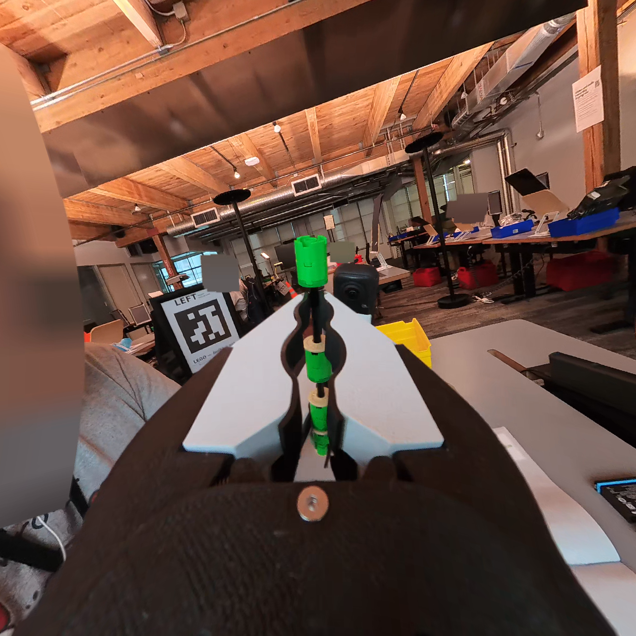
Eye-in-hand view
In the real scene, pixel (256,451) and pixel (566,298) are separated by 3.48 meters, point to point.
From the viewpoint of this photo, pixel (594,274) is 2.62 meters away.
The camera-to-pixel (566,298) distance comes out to 2.57 meters.
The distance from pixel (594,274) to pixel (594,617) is 3.74 meters.
